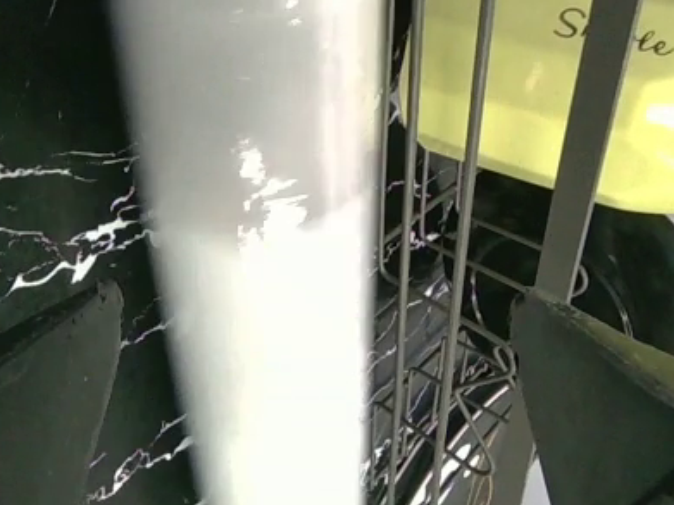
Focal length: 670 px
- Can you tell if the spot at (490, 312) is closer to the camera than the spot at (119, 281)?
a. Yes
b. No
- b. No
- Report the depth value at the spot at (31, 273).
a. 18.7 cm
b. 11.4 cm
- a. 18.7 cm
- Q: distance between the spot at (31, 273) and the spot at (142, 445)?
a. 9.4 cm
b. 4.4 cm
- a. 9.4 cm
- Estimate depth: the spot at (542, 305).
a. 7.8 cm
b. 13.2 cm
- b. 13.2 cm
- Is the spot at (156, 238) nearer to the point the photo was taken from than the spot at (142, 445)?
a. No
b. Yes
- b. Yes
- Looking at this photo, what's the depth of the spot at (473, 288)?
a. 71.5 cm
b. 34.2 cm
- b. 34.2 cm
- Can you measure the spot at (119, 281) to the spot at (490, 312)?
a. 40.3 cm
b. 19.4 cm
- b. 19.4 cm
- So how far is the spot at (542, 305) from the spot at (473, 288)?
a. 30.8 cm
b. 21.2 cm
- b. 21.2 cm
